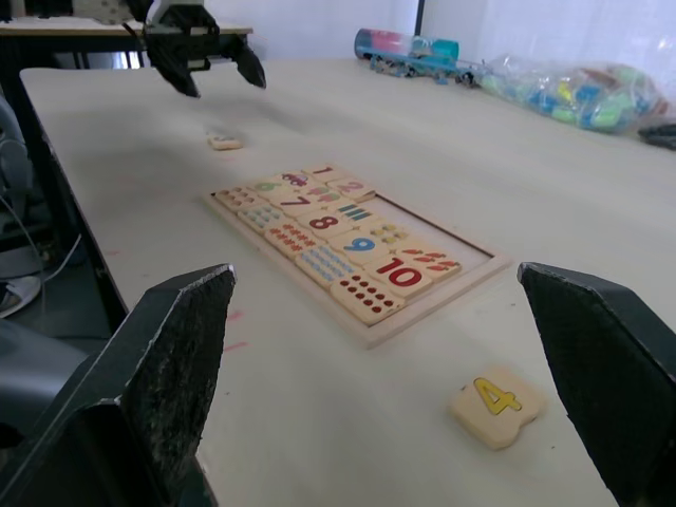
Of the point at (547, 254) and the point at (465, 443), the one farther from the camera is the point at (547, 254).
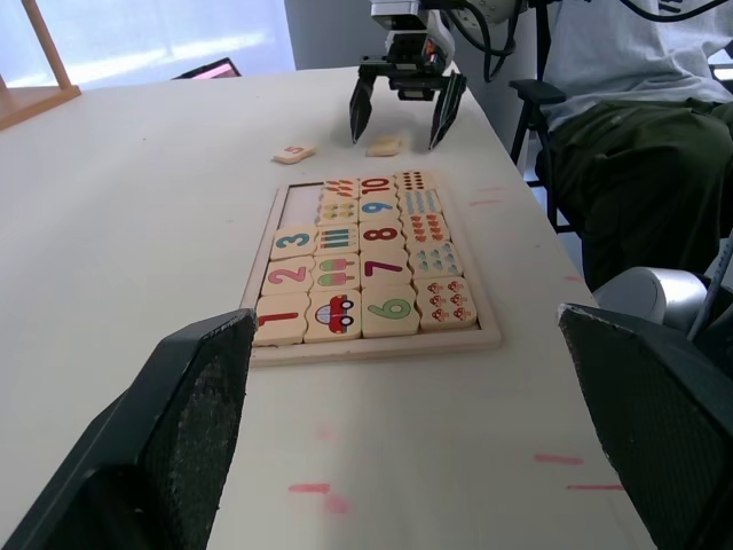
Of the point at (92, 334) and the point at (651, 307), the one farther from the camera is the point at (651, 307).
